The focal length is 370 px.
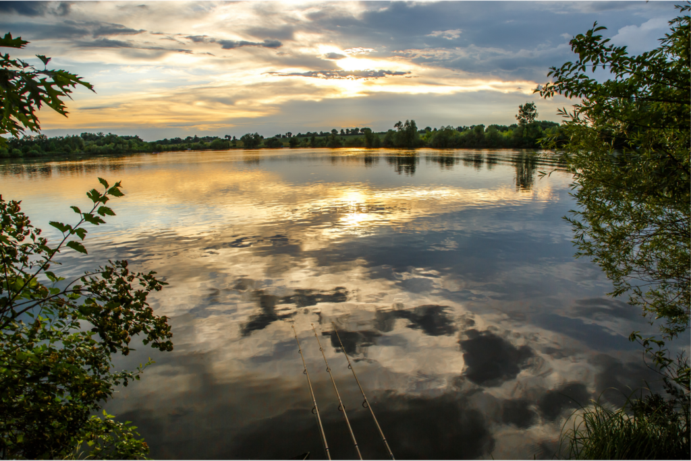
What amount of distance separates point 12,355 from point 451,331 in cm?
1254

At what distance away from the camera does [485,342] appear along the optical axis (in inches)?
520

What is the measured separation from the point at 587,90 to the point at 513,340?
27.8 ft

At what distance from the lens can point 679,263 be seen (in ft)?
34.8

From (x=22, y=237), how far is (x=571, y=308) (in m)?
18.3

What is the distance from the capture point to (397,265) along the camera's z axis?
20.8 m

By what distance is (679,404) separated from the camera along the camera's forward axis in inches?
382

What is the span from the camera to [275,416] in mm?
9867

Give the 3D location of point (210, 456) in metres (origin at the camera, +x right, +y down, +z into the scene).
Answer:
(-3.18, 5.32, 8.70)

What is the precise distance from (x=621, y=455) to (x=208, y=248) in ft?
74.0

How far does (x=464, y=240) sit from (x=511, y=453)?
18.8 m

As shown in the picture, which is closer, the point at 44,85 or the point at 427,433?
the point at 44,85

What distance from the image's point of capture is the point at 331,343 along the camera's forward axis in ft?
43.1

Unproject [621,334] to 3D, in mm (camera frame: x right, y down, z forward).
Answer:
(10274, 3886, 13781)

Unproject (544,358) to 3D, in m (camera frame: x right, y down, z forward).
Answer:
(6.63, 4.25, 12.30)

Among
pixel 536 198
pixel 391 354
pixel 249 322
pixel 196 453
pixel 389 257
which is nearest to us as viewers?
pixel 196 453

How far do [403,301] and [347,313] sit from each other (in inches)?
107

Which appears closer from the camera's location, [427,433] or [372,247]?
[427,433]

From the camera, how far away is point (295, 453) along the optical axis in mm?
8617

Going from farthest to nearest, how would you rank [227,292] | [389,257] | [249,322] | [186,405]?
1. [389,257]
2. [227,292]
3. [249,322]
4. [186,405]

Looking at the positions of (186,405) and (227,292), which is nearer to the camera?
(186,405)

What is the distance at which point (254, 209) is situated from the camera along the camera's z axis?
37531 mm

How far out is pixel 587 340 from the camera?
13.3 meters
